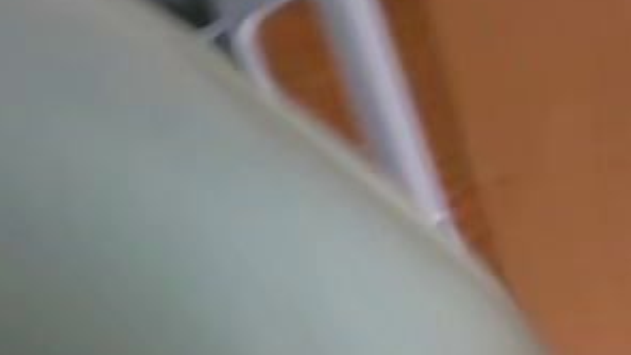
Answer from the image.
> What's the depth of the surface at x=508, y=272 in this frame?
38.1 cm
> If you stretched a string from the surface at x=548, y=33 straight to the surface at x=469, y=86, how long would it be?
5.0 cm
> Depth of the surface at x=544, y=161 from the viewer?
35.3 cm
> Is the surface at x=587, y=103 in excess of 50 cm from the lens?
no
